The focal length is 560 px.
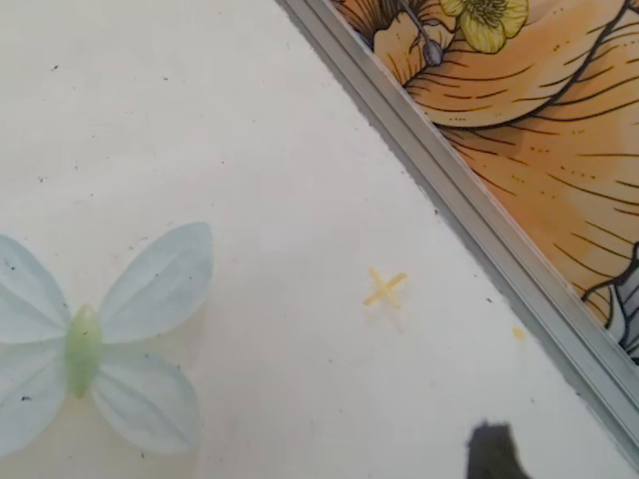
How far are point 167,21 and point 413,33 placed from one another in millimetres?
146

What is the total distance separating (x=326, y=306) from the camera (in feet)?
0.766

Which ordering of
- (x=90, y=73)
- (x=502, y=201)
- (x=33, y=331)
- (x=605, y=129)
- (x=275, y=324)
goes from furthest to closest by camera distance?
(x=502, y=201) → (x=605, y=129) → (x=90, y=73) → (x=275, y=324) → (x=33, y=331)

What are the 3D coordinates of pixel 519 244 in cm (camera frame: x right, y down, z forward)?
(9.9, 0.0, 33.0)

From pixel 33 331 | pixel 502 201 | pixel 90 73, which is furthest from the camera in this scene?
pixel 502 201

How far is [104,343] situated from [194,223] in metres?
0.059

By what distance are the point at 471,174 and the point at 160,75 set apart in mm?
184

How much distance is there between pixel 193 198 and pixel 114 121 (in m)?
0.053

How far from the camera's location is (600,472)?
0.233 m

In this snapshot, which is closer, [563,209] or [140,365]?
[140,365]

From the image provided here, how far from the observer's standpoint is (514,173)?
324mm

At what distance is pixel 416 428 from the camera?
222 millimetres

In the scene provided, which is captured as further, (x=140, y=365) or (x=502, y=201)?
(x=502, y=201)

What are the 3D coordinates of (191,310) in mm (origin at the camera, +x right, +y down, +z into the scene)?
(-51, 25, 216)

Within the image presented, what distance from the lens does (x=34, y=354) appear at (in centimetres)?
19.3

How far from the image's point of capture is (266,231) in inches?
9.49

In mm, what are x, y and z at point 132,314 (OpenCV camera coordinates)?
(-72, 27, 209)

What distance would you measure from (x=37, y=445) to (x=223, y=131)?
14.4 centimetres

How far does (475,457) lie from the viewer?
0.106 m

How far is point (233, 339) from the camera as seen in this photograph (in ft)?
0.711

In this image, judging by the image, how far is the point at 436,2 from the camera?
1.040ft

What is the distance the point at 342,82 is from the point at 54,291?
0.553 feet

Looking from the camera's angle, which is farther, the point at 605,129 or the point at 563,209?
the point at 563,209
